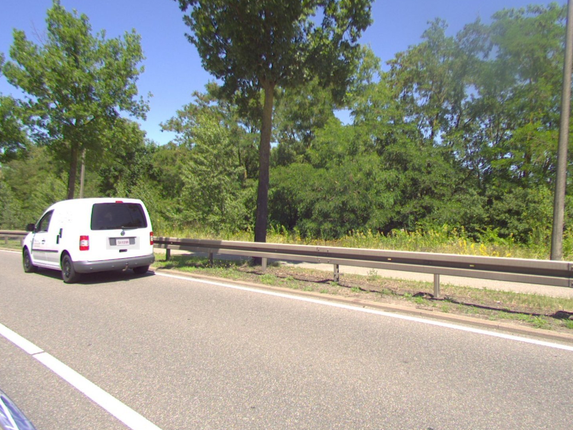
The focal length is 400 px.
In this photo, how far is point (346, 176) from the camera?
747 inches

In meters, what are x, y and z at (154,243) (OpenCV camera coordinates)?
(-2.66, 0.55, 8.23)

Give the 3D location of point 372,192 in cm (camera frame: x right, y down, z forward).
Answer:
(413, -107, 1855)

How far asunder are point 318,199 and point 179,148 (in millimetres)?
17179

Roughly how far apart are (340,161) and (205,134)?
8153 mm

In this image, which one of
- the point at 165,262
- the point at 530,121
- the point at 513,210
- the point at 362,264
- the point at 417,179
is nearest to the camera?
the point at 362,264

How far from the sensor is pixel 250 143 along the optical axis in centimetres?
2823

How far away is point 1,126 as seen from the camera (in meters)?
24.1

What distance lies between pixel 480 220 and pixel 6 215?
40.1 metres

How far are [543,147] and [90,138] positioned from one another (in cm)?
1866

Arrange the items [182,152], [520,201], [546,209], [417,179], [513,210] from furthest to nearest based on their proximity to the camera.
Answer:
[182,152] > [417,179] > [513,210] > [520,201] > [546,209]

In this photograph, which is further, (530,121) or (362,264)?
(530,121)

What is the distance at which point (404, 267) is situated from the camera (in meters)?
6.07

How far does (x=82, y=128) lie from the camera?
58.8 feet

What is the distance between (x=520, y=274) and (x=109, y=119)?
1710 cm

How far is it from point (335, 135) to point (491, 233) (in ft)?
31.3

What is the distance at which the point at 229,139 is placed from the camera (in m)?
28.3

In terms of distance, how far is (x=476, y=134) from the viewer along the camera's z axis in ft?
77.9

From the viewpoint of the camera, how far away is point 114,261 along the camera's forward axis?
7.64 meters

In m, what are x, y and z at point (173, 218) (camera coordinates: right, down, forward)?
(-2.38, 0.06, 8.59)

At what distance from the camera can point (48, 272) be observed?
964 centimetres

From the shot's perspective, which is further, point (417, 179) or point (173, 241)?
point (417, 179)

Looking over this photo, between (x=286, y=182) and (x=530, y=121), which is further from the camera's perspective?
(x=286, y=182)
